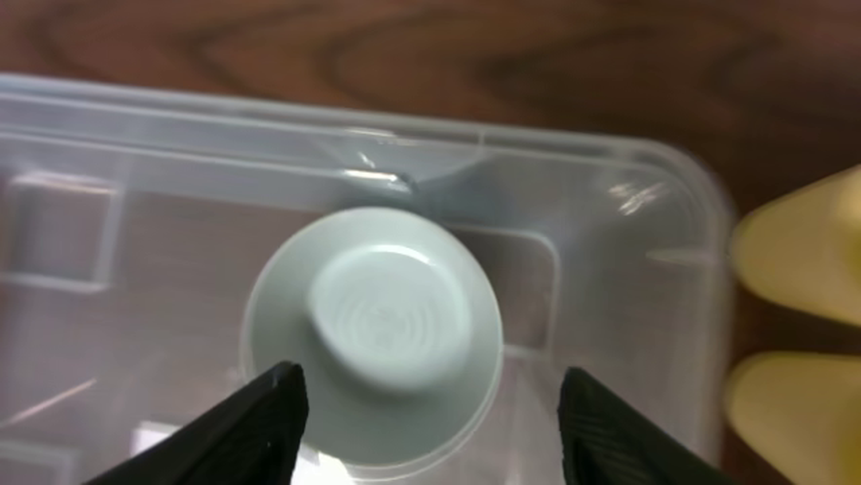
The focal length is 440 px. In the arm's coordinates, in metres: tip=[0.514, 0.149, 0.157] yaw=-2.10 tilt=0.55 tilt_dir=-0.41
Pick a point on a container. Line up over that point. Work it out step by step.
Container: pixel (163, 183)
Spot straight below the gripper: (446, 335)
Error right in the picture ≈ -0.178 m
Error up in the picture ≈ 0.090 m
Picture right, in the arm's axes = (cos(yaw), sin(yaw)) = (cos(-2.10), sin(-2.10)) = (-0.505, -0.863)
Picture up, in the arm's axes = (-sin(yaw), cos(yaw)) = (0.863, -0.505)
Move = error right · picture right + error up · picture up = -0.178 · (-0.505, -0.863) + 0.090 · (0.863, -0.505) = (0.168, 0.108) m
Target = tip + move = (0.514, 0.149) + (0.168, 0.108) = (0.682, 0.257) m
Distance to move = √(0.168² + 0.108²) = 0.200 m
Lined up already (within 0.02 m)? 0.200 ≥ 0.02, so no
